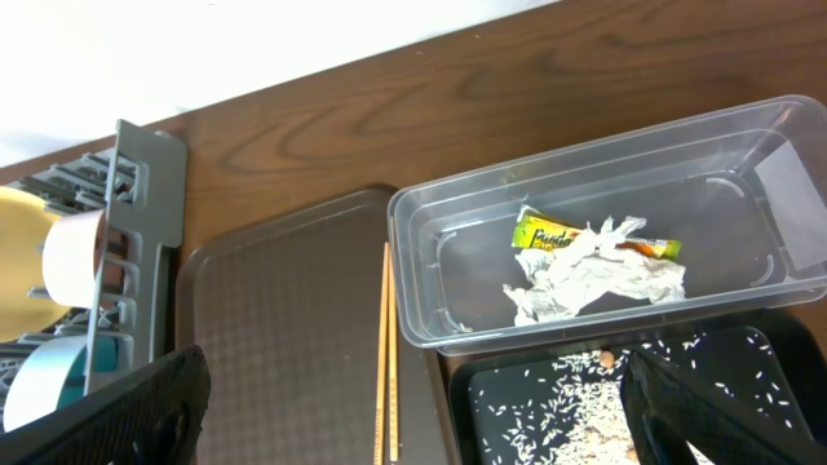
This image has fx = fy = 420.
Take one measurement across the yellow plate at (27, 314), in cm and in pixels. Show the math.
Physical size: about 17.0 cm
Edge pixels: (34, 196), (34, 331)
Size in the image = 331 - 196 = 135 px
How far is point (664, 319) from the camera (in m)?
0.35
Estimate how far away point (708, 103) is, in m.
0.40
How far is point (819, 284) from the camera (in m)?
0.28
